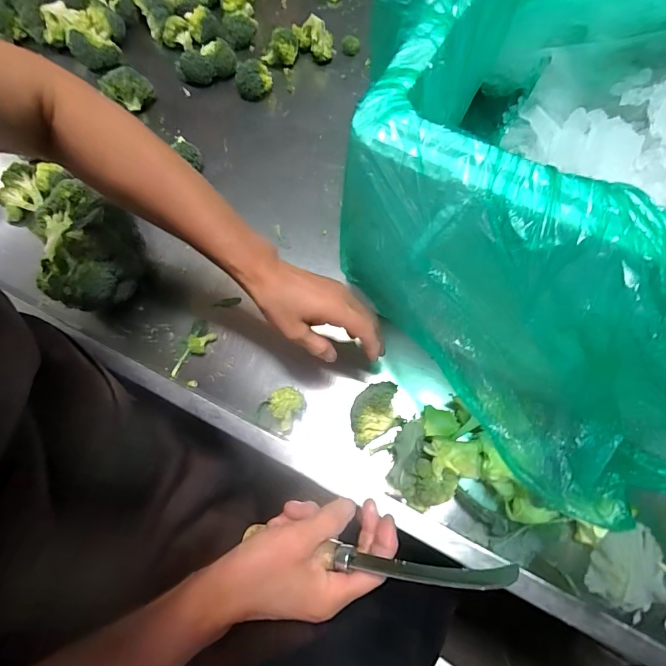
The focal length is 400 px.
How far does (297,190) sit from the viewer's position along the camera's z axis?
592mm

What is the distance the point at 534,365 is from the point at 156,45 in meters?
0.821

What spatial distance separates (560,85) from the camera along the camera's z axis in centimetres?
41.9

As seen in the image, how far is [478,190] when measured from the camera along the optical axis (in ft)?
0.834

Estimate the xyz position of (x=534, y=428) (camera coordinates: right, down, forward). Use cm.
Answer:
(16.6, 7.9, 32.6)

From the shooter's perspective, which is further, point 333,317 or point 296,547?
point 333,317

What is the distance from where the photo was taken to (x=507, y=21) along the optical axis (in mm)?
360

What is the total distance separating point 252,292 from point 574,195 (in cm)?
25.8

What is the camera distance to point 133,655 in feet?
0.810

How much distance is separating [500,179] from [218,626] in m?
0.346

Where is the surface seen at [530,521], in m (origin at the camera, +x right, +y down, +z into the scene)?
(0.195, 0.186, 0.388)

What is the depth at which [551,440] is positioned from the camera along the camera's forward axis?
327 mm

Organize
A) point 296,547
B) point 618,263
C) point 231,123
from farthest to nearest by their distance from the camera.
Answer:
point 231,123, point 296,547, point 618,263

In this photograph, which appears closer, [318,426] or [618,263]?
[618,263]

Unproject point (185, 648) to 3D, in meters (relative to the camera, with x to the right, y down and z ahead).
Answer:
(-0.096, 0.206, 0.258)

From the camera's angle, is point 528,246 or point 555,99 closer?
point 528,246

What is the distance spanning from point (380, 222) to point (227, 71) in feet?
1.661

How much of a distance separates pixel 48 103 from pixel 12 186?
0.357 meters

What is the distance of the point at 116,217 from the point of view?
0.446 meters

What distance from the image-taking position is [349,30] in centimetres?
68.3

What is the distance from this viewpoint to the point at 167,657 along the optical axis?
0.828ft

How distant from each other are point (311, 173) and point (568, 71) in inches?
12.65

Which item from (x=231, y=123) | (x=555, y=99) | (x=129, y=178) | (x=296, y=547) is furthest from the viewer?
(x=231, y=123)
